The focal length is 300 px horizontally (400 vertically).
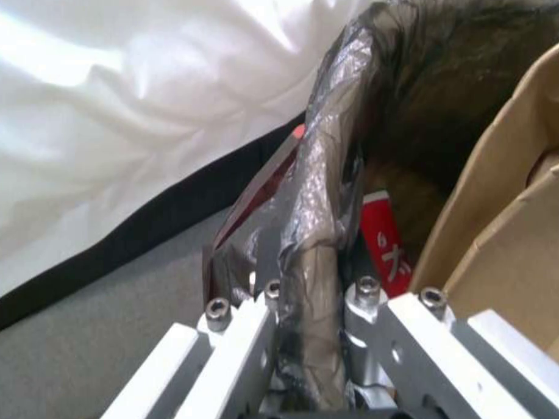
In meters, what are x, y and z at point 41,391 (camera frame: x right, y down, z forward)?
(-0.329, 0.189, 0.406)

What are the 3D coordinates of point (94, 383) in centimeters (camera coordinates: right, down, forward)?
(-27.0, 19.1, 42.9)

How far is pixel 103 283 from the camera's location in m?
0.395

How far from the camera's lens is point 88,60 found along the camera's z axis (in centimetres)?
23.8

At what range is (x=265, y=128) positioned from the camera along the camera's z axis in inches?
14.60

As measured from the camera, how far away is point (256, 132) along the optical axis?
0.368m

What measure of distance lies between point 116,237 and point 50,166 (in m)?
0.126

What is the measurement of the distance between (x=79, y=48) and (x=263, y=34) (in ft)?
0.516

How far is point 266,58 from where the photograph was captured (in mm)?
304

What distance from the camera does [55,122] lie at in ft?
0.801

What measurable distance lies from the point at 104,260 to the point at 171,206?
0.323ft

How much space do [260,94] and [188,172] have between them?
110 mm

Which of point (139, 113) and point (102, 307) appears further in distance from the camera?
point (102, 307)

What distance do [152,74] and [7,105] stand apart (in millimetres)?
108

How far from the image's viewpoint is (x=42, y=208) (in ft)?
0.905

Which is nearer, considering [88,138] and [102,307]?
[88,138]

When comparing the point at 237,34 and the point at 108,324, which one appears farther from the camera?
the point at 108,324

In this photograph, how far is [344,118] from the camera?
117 millimetres

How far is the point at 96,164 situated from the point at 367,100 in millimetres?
258

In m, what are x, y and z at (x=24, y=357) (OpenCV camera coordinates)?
(-0.333, 0.145, 0.383)

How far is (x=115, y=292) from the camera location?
0.402 metres
